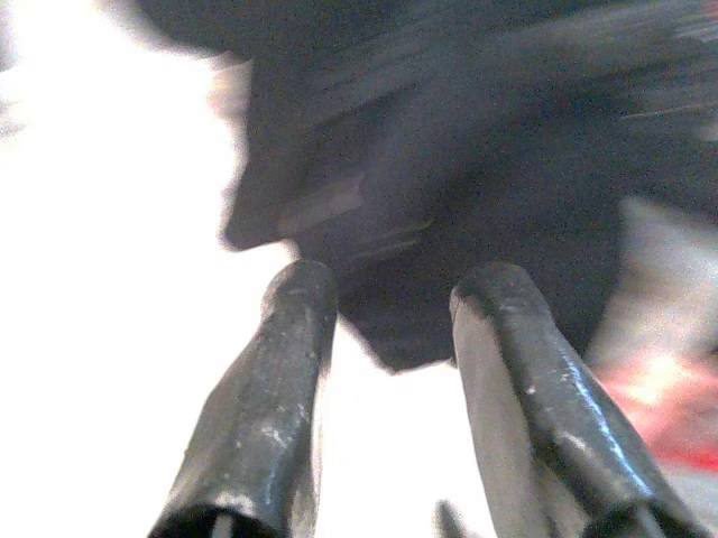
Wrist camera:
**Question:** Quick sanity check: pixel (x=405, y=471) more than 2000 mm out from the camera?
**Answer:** No.

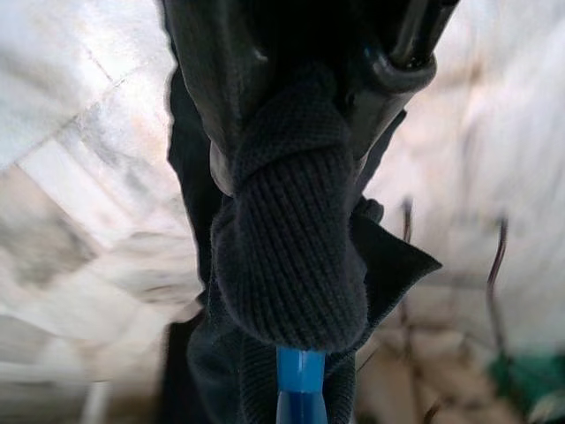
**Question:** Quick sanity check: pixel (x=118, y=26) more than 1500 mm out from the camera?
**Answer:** No.

